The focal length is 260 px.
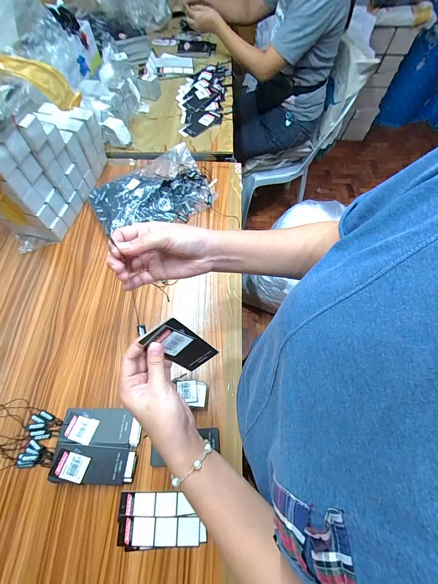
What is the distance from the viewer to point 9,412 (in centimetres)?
45.6

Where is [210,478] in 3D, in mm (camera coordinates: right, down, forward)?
(-9, 186, 262)

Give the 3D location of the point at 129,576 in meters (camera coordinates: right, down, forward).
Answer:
(-0.126, 0.402, 0.371)

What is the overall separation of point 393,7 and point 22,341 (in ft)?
8.112

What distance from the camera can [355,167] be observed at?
206.1 cm

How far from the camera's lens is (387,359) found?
16.7cm

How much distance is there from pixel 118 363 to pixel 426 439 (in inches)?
18.33

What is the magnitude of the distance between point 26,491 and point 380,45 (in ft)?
8.226

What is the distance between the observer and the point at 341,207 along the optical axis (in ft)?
3.779

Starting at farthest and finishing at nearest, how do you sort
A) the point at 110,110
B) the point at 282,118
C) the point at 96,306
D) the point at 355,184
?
the point at 355,184 > the point at 282,118 > the point at 110,110 > the point at 96,306

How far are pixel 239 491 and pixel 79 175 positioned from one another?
0.683 meters

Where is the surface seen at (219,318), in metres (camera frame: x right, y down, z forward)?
(0.000, 0.054, 0.537)

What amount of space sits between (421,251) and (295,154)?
1330 mm

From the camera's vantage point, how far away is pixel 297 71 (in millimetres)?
940

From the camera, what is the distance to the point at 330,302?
0.681 ft

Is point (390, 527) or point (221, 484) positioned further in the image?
point (221, 484)

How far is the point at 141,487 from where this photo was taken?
0.410 m

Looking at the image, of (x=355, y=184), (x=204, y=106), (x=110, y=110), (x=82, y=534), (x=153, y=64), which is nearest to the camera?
(x=82, y=534)

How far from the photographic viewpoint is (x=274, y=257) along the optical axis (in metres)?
0.343

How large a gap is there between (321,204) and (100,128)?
0.897 meters

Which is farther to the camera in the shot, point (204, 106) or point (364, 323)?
point (204, 106)

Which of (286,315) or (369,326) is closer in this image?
(369,326)

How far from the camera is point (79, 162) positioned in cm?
60.2
